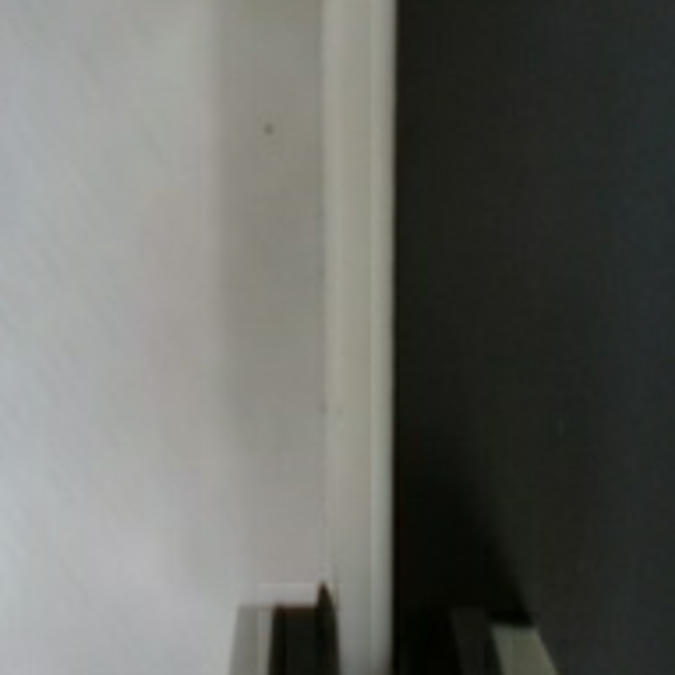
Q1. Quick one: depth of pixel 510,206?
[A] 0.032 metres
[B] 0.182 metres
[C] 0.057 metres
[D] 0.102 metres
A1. [D]

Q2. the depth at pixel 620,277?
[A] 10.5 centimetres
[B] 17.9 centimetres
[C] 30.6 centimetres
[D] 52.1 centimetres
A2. [A]

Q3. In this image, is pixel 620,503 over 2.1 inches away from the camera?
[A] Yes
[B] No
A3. [A]

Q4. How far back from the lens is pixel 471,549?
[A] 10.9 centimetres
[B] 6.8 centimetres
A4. [A]

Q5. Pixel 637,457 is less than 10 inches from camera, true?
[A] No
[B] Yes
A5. [B]

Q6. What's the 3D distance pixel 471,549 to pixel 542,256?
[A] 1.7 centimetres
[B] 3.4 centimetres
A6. [B]

